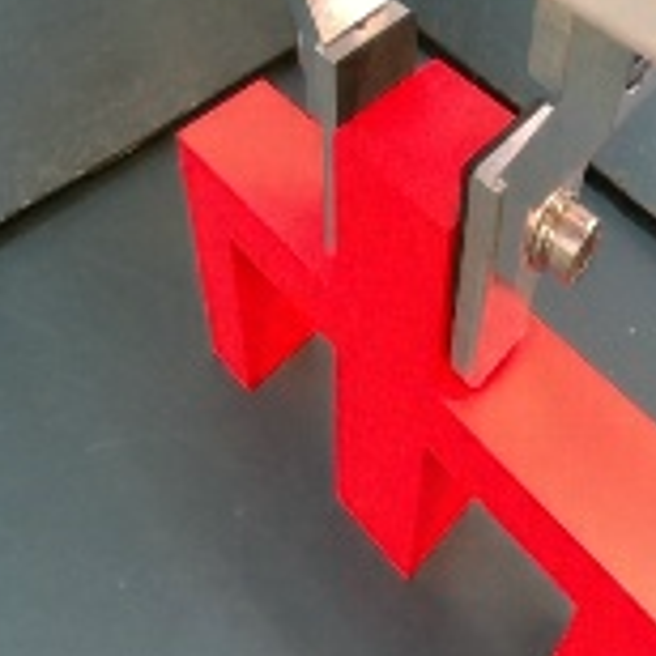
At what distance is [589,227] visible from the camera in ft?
0.370

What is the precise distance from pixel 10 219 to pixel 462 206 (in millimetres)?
210

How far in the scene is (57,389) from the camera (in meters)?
0.229

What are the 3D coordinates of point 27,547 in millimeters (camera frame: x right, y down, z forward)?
(-88, 49, 198)

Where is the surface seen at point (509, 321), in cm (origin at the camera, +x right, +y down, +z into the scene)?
(3.8, -0.1, 13.9)

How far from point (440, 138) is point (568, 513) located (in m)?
0.064

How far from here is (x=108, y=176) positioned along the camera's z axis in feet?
0.940

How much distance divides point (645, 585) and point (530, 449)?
0.031 meters

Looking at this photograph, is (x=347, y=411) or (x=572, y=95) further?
(x=347, y=411)

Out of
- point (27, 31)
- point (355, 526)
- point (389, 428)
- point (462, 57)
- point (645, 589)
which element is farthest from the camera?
point (462, 57)

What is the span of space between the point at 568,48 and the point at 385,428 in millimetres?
91

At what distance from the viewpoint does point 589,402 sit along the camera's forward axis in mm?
147

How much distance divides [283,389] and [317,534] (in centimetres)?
4.4

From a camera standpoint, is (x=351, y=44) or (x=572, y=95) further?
(x=351, y=44)

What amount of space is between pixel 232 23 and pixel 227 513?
178mm

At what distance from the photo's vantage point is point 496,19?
30.2cm

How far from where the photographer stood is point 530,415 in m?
0.145

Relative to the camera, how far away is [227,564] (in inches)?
7.64

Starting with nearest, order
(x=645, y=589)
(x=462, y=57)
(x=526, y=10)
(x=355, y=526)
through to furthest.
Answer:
1. (x=645, y=589)
2. (x=355, y=526)
3. (x=526, y=10)
4. (x=462, y=57)

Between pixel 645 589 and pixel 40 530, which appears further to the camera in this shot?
pixel 40 530

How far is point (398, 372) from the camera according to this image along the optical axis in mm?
157

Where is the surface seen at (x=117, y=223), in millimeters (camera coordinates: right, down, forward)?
(-82, -30, 271)

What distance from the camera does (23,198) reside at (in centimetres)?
26.5
